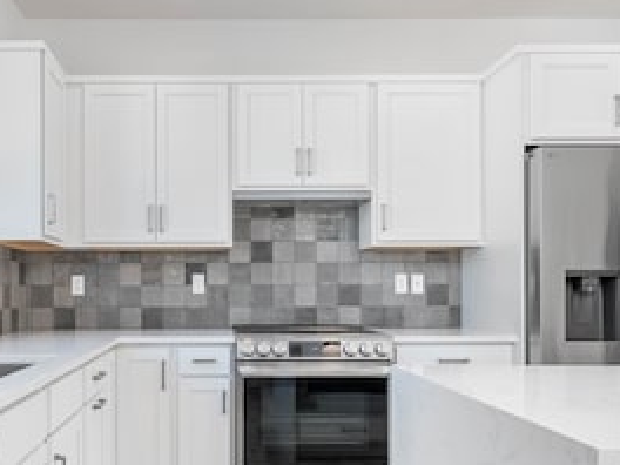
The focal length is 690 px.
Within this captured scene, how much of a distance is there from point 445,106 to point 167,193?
1.55 meters

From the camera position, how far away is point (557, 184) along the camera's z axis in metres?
3.39

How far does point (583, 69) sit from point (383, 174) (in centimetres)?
104

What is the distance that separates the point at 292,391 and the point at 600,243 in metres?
1.56

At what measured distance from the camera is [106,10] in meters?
3.90

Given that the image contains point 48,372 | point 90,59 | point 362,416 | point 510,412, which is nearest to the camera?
point 510,412

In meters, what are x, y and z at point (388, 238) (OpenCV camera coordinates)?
(0.40, 0.04, 3.79)

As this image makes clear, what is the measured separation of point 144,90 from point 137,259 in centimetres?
97

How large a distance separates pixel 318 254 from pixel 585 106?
155 centimetres

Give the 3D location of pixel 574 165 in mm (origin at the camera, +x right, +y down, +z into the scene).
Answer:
(1180, -289, 3411)

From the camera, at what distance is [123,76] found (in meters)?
3.78

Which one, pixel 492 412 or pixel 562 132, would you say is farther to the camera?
pixel 562 132

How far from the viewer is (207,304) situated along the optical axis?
4021mm

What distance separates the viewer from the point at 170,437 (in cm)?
329

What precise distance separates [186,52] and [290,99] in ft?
2.47

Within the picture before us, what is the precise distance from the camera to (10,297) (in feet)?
11.7

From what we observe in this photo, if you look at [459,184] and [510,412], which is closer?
[510,412]

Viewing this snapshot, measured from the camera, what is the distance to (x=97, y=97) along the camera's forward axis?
144 inches

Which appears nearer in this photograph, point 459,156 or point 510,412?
point 510,412

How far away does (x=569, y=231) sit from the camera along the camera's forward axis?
3.37 meters

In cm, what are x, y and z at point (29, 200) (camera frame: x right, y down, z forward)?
(-131, -15, 309)

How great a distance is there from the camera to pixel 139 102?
368 cm

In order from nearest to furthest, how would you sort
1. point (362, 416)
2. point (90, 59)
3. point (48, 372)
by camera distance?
point (48, 372) < point (362, 416) < point (90, 59)
